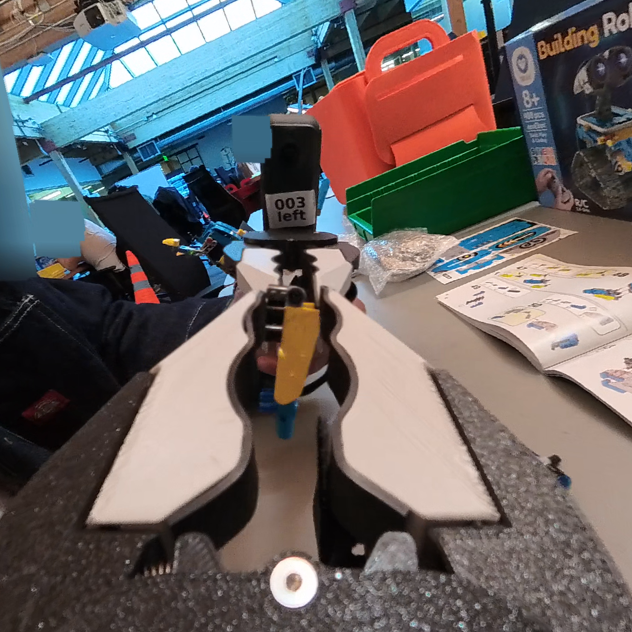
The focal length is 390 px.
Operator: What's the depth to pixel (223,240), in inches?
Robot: I'd estimate 23.1in.
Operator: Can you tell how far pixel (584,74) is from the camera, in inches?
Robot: Close to 17.0in.
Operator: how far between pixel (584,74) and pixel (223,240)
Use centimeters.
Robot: Straight line: 46.8cm.
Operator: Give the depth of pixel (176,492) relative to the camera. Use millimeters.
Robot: Maybe 64mm.
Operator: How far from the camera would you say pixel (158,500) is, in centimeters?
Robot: Close to 6.3cm.
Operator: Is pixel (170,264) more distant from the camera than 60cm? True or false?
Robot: true
